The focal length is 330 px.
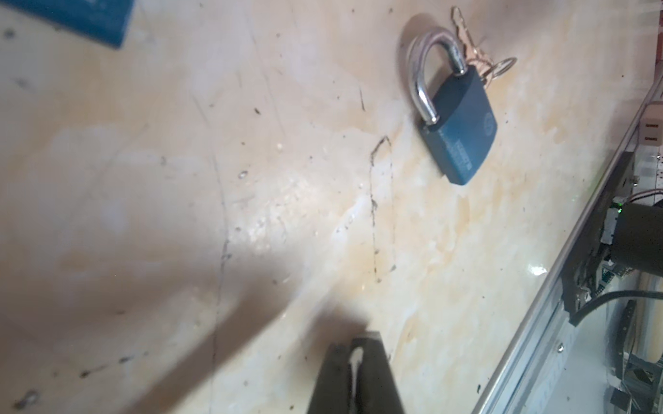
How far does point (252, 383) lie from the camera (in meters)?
0.114

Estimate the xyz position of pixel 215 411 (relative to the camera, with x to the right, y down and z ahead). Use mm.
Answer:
(-35, 57, 108)

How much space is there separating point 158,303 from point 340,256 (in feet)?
0.195

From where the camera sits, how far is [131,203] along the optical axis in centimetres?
8.1

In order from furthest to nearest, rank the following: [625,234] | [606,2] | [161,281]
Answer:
[625,234], [606,2], [161,281]

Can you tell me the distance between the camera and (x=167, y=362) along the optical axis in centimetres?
9.5

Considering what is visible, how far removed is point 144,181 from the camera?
81 millimetres

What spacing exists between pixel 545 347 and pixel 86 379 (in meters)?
0.348

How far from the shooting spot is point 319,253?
0.118m

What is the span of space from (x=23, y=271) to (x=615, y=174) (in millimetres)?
466

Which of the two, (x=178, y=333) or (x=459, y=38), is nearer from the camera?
(x=178, y=333)

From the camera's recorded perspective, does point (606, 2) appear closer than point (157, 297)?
No

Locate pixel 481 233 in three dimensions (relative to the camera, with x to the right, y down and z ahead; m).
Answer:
(0.089, 0.014, 0.189)

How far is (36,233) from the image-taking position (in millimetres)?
72

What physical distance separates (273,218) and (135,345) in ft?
0.147

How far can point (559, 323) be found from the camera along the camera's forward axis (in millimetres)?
317

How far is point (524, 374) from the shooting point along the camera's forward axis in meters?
0.280

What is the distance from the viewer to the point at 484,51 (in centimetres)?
15.3

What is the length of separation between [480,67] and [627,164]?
1.086 feet

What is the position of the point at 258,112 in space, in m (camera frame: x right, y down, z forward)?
(-0.020, -0.026, 0.093)

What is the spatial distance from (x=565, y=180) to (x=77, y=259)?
1.027 feet

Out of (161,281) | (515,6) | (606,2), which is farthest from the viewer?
(606,2)
